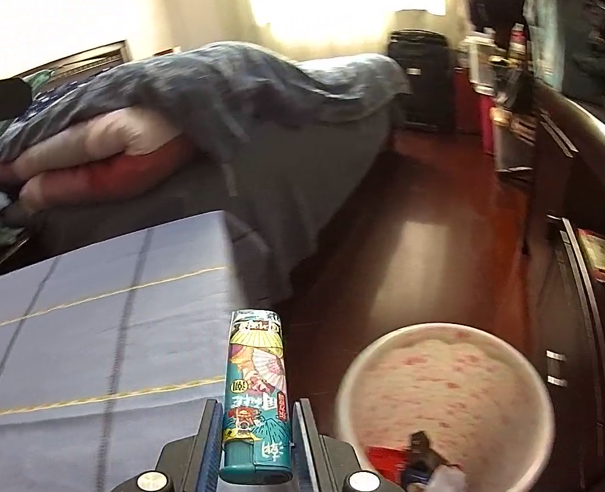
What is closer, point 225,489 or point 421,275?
point 225,489

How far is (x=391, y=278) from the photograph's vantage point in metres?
1.183

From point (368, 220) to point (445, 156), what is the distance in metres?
0.969

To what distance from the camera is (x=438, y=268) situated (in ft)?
3.980

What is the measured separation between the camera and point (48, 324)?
13.85 inches

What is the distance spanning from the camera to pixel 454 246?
4.310 feet

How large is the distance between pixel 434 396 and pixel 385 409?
0.071m

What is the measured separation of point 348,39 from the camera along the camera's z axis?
266.8cm

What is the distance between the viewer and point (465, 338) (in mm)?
386

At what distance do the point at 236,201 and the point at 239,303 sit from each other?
0.327 meters

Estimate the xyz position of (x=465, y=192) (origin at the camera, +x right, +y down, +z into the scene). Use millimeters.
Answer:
(795, -289, 1690)

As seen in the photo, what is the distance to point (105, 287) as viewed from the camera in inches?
15.84

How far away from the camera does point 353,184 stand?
1384 mm

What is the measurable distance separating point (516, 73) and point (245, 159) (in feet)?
4.246

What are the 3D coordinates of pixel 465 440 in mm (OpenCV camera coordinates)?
(243, 262, 442)

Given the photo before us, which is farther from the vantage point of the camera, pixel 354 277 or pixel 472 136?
pixel 472 136

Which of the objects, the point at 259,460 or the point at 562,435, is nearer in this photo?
the point at 259,460

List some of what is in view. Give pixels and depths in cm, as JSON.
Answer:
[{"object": "pink-flecked liner", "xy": [444, 378], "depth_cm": 42.7}, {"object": "colourful printed label", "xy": [259, 390], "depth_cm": 11.2}, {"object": "glossy red-brown wooden floor", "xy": [431, 263], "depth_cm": 123.7}]
